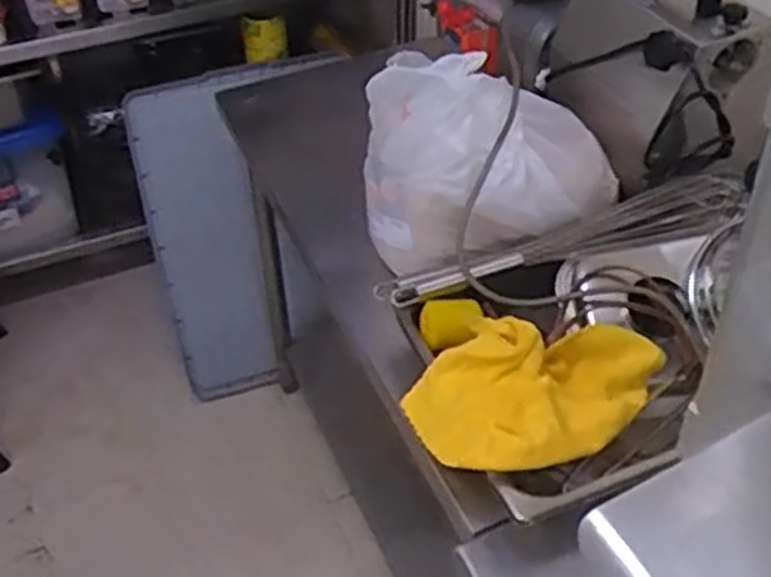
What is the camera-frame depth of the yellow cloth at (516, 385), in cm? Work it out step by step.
Opposite edges: (410, 388), (644, 407)
Physical size across the line of sight ≈ 24.4 cm
Size in pixels = √((644 - 410)² + (407 - 388)²) = 235 px
Focal length ≈ 870 px
Distance from the camera = focal length × physical size / size in pixels = 870 × 24.4 / 235 = 90.3 cm
